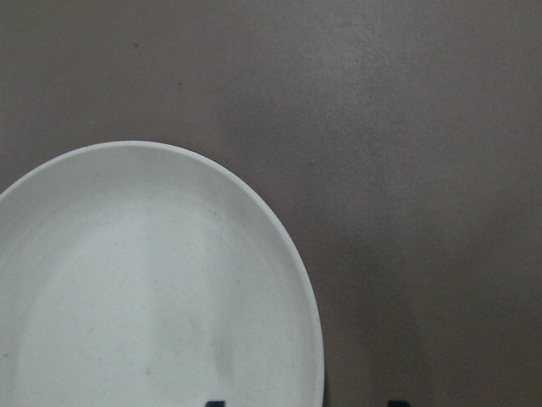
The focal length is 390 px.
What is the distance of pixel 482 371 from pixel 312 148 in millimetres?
123

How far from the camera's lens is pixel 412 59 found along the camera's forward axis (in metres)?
0.200

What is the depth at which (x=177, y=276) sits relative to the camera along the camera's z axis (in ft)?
0.648

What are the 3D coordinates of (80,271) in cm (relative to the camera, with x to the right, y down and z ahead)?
(-10.3, 3.7, 21.1)

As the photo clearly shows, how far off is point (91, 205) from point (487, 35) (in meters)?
0.223

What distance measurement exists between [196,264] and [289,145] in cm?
7.7

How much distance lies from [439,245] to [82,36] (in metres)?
0.250

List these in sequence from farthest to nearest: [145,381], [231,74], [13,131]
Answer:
1. [13,131]
2. [231,74]
3. [145,381]

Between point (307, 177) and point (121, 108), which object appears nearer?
point (307, 177)

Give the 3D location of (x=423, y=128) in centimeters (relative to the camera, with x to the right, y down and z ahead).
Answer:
(7.3, -3.6, 19.0)

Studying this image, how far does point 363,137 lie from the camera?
0.195 m

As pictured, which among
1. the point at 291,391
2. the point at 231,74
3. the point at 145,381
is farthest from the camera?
the point at 231,74

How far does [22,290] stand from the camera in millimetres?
213

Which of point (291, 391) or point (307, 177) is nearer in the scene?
point (291, 391)

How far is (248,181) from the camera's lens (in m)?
0.204

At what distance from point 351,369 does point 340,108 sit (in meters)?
0.125

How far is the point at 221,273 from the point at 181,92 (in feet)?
0.353

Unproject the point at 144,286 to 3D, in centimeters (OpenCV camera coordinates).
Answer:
(-6.5, 4.3, 20.0)

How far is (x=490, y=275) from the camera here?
6.60 inches

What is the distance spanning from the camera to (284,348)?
6.92 inches

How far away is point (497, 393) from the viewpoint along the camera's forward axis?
0.157 meters

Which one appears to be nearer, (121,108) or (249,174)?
(249,174)

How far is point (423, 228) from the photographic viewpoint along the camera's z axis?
0.178 m
